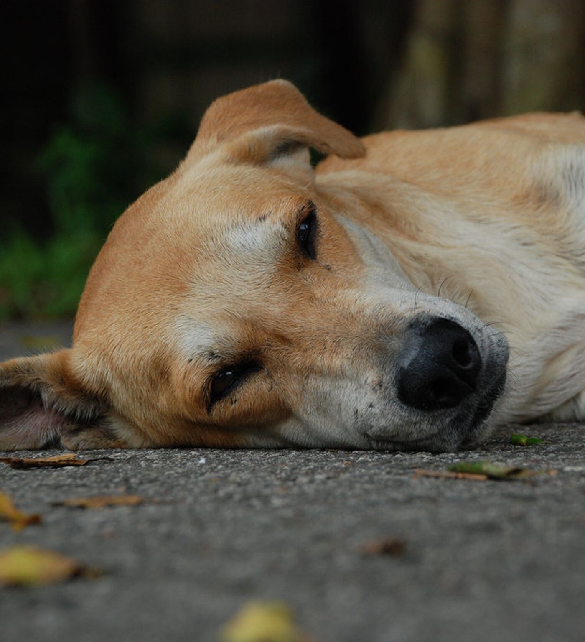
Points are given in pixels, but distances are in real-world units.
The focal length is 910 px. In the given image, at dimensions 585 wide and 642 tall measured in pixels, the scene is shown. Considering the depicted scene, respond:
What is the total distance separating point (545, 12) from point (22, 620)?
22.7 feet

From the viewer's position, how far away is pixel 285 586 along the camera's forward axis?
5.32 ft

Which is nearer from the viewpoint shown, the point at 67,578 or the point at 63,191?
the point at 67,578

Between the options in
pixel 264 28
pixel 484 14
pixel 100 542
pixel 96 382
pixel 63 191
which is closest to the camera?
pixel 100 542

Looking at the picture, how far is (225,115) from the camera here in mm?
4297

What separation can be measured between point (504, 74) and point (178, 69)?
555 centimetres

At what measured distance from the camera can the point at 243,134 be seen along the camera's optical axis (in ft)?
13.2

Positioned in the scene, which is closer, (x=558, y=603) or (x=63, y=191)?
(x=558, y=603)

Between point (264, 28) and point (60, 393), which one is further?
point (264, 28)

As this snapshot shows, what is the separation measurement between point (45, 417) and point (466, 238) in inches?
78.0

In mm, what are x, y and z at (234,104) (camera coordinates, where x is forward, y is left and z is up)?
(4336, 275, 1030)

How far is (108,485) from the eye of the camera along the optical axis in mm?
2588

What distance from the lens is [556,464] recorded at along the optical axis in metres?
2.60

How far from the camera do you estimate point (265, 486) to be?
8.02 feet

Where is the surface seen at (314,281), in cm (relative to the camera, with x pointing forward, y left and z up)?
(330, -8, 14)

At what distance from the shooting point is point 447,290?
3.86 meters

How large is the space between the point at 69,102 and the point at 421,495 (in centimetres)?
1044

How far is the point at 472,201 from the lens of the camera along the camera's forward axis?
13.8 feet

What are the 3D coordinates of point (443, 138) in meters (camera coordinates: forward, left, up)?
(4.60, -0.76, 0.92)

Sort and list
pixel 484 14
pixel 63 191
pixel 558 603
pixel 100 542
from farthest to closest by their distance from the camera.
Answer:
pixel 63 191, pixel 484 14, pixel 100 542, pixel 558 603

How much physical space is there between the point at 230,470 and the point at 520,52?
5.84m

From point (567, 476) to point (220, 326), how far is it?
1.35 metres

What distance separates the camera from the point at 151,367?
3477 millimetres
